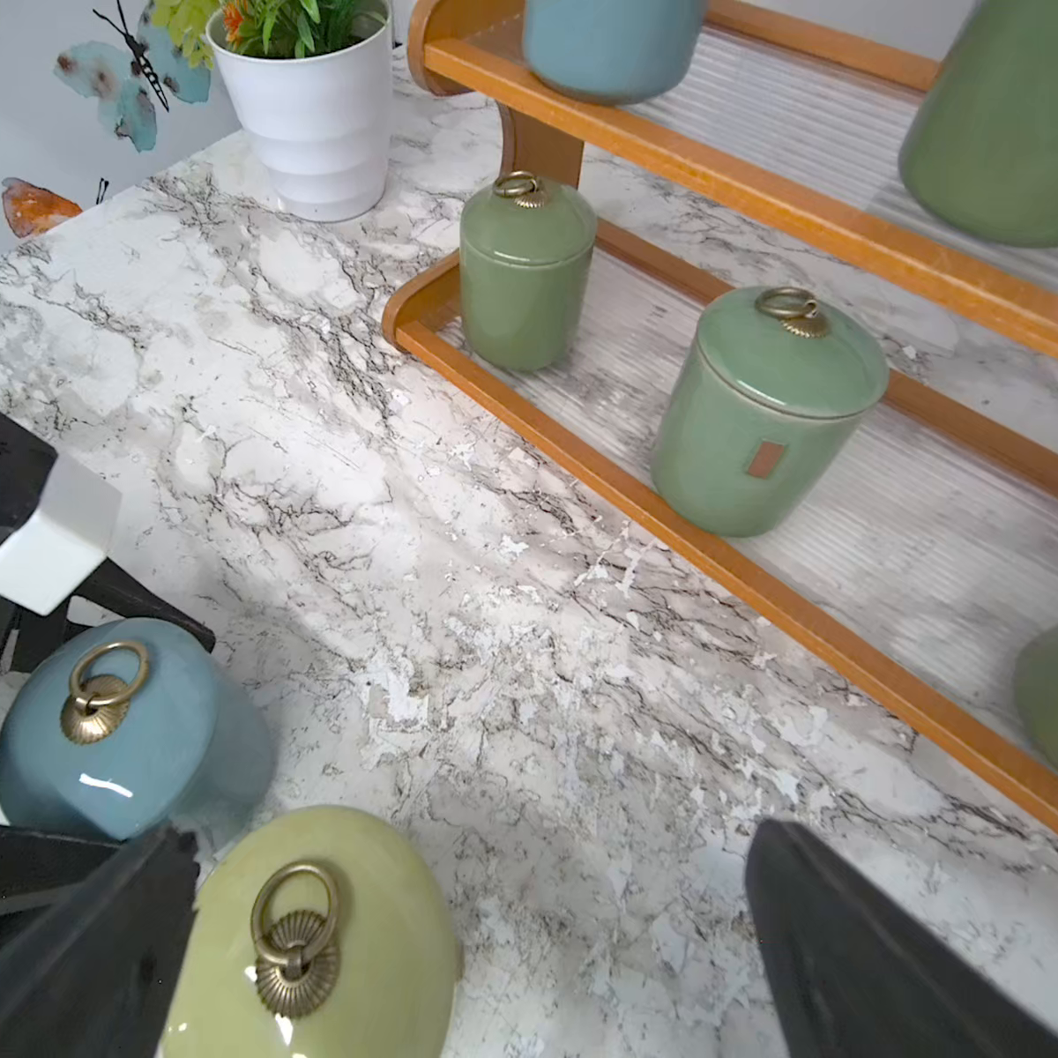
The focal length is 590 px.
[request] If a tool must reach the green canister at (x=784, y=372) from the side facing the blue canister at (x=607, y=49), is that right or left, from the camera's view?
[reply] Left
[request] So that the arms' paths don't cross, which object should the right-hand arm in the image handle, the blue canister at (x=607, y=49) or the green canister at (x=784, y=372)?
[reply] The green canister
